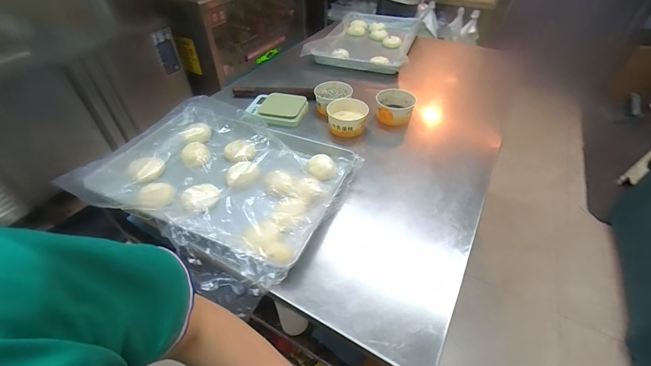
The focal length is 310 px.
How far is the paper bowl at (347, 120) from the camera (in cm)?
99.8
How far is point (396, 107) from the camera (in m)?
1.015
